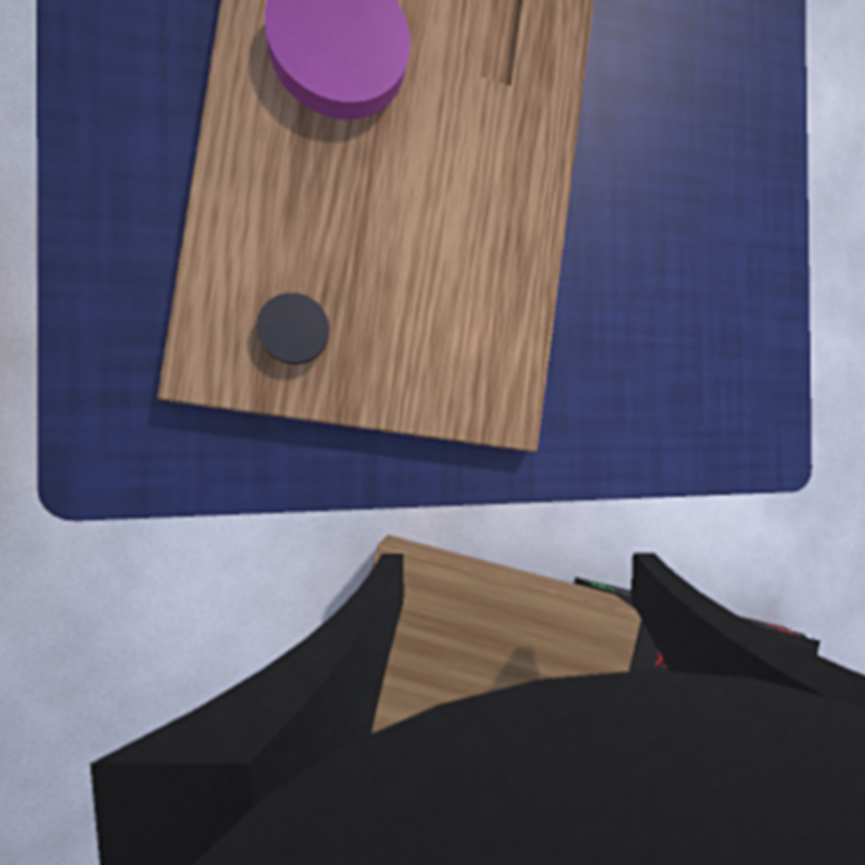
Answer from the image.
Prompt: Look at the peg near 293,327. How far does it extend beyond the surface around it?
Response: 0.6 cm

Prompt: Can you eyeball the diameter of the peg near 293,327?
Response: 2.2 cm

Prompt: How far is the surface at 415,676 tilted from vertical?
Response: 77 deg

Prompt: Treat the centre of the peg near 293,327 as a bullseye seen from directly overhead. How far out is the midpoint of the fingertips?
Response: 8.8 cm

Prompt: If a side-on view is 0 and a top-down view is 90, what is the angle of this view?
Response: 79 deg

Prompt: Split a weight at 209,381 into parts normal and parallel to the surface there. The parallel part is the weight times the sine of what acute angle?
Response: 0 deg

